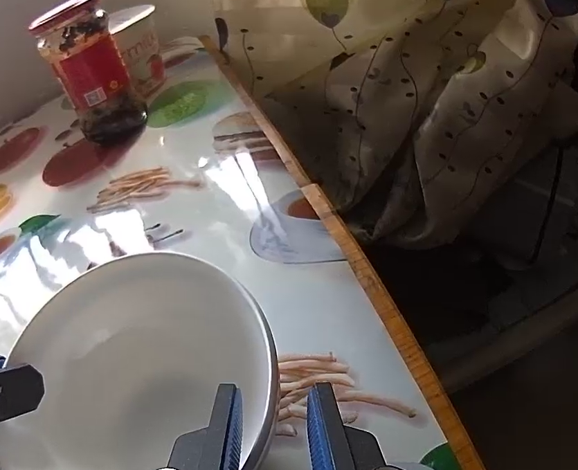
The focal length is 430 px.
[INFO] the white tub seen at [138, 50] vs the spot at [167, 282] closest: The spot at [167, 282].
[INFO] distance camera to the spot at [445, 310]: 51.8 centimeters.
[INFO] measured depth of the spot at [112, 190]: 30.6 centimeters.
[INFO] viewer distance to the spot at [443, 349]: 50.2 centimeters.
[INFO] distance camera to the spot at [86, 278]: 15.7 centimeters.
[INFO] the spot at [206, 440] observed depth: 8.7 centimeters.
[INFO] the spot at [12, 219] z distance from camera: 31.8 centimeters.
